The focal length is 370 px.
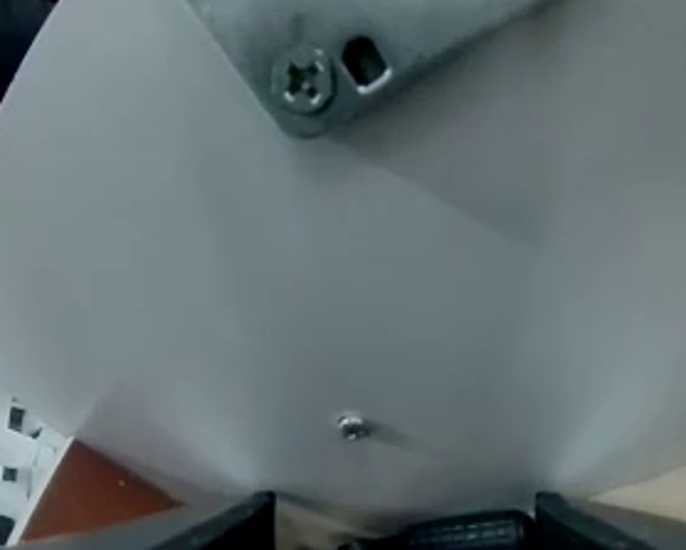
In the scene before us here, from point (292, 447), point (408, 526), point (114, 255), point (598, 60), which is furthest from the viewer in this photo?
point (408, 526)

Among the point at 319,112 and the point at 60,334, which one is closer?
the point at 319,112

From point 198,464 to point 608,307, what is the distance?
0.334 feet

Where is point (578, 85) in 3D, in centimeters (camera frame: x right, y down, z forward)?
(2.6, -2.2, 3.5)

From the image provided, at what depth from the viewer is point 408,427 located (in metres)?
0.070

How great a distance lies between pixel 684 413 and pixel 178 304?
10.6cm

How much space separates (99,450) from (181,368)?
61mm

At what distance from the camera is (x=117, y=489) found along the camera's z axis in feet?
0.326

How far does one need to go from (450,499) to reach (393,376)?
0.063 meters

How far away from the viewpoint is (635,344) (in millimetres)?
52

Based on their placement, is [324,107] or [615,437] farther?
[615,437]

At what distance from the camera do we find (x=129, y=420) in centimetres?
8.5

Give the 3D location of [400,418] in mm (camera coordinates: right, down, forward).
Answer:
(11, 28, 69)

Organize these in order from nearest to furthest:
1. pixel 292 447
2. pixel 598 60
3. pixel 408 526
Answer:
pixel 598 60 → pixel 292 447 → pixel 408 526

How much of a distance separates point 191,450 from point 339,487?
3.9 centimetres

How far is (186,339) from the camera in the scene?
0.067 m

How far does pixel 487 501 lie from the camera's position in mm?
96

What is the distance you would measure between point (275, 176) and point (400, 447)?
0.197ft

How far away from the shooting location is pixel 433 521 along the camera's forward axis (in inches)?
3.98

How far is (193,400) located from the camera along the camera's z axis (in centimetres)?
7.6

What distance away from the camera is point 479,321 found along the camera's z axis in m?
0.055

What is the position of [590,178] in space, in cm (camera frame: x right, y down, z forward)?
(3.1, -1.3, 4.0)
